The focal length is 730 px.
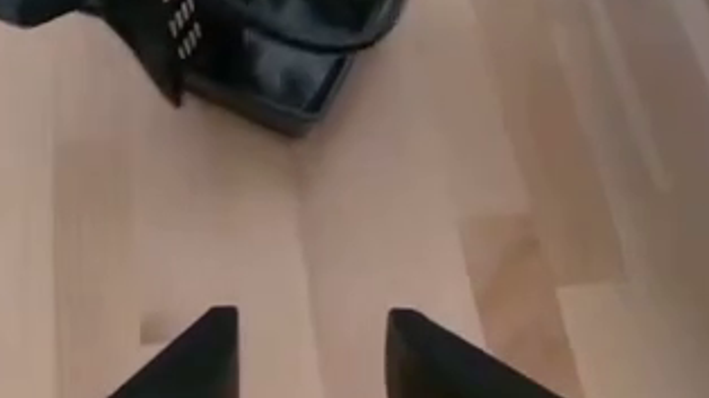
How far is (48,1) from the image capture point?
0.312 meters

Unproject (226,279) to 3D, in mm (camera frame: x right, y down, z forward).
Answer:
(-73, 45, 410)

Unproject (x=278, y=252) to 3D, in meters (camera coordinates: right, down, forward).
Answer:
(-0.045, 0.031, 0.422)

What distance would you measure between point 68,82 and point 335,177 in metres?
0.180

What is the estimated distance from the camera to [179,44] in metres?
0.438

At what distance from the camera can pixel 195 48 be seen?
445mm

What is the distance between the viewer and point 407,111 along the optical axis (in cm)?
47.8

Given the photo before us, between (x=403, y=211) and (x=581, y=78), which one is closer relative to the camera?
(x=403, y=211)

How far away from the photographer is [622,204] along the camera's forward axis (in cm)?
47.4

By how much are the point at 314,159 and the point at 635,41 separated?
24.3cm

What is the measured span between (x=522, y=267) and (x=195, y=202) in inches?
7.68

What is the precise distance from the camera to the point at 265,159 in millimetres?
446

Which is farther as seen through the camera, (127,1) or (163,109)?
(163,109)

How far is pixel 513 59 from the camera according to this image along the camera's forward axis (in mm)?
509

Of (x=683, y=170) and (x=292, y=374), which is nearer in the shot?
(x=292, y=374)

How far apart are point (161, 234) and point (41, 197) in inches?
2.96

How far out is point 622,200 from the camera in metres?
0.475

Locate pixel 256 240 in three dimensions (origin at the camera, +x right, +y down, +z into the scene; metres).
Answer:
(-0.058, 0.024, 0.423)

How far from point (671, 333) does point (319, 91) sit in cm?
24.7

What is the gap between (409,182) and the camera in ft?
1.495

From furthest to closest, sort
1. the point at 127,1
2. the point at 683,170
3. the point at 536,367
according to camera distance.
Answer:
the point at 683,170
the point at 536,367
the point at 127,1

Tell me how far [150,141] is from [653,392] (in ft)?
1.052

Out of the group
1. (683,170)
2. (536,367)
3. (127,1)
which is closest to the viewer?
(127,1)
